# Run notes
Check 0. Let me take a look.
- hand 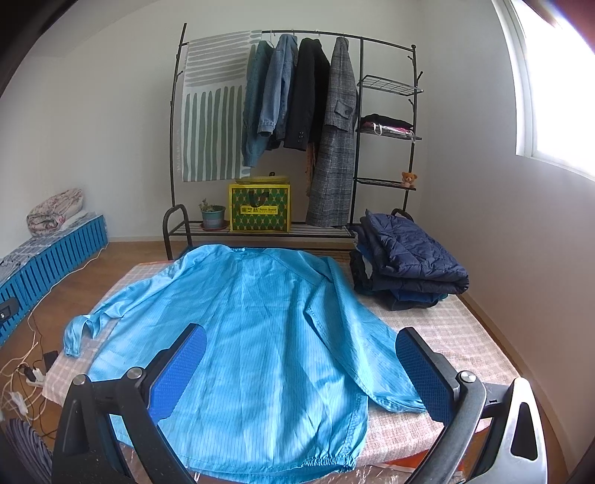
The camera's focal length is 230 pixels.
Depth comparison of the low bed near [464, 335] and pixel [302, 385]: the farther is the low bed near [464, 335].
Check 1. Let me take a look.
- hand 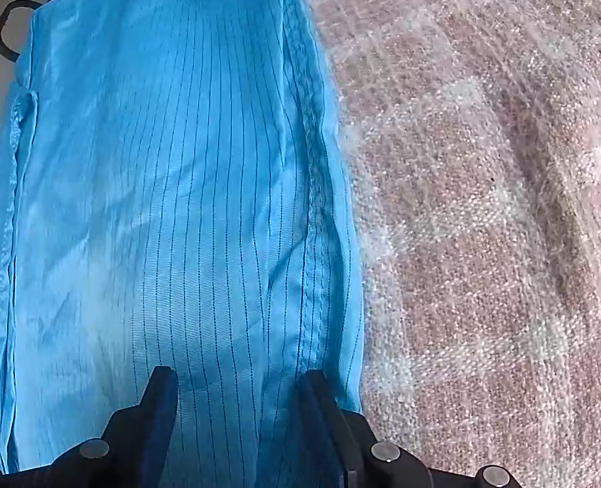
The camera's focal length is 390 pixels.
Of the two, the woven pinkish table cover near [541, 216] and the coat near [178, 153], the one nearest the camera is the woven pinkish table cover.
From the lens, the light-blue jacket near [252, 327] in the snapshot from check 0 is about 463 mm away.
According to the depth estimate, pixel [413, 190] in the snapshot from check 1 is 120 mm from the camera.
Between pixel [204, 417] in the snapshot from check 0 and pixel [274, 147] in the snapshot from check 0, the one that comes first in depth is pixel [204, 417] in the snapshot from check 0.
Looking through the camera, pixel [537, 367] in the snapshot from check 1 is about 90 mm away.
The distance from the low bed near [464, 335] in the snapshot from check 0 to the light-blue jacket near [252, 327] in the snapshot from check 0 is 527 mm.
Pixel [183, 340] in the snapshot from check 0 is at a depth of 88 mm.
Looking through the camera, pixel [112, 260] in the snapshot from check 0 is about 1314 mm away.
